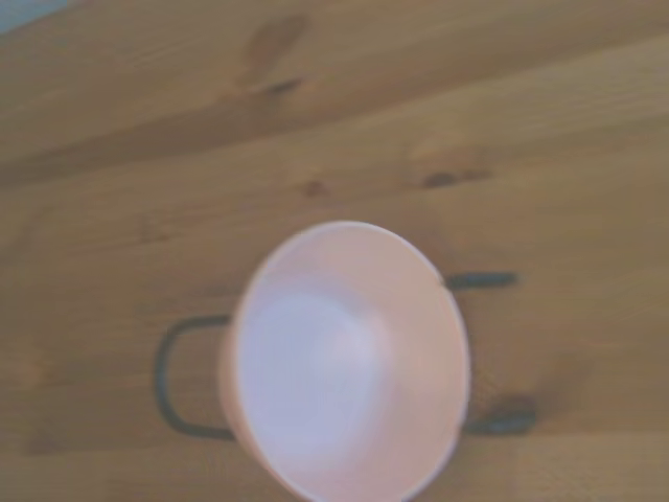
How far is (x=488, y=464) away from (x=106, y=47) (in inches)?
15.66

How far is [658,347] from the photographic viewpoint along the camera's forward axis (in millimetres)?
294

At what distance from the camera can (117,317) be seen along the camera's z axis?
1.412 feet

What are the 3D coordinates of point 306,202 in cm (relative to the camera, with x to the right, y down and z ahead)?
(-1.5, -3.1, 38.6)

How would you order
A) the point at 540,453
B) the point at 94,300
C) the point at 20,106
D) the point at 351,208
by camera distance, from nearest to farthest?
the point at 540,453
the point at 351,208
the point at 94,300
the point at 20,106

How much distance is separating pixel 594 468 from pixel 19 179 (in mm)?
443

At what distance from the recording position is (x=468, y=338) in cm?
32.9

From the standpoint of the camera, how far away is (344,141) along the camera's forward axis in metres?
0.382

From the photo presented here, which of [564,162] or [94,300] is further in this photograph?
[94,300]

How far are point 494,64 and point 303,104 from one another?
0.385 feet

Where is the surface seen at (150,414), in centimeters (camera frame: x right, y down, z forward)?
(-11.4, 10.1, 40.5)

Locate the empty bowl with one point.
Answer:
(346,361)

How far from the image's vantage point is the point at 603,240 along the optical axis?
311 millimetres

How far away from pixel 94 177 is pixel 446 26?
0.266m

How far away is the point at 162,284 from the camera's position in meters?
0.420

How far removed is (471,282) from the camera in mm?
334

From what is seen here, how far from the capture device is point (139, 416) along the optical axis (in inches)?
16.05
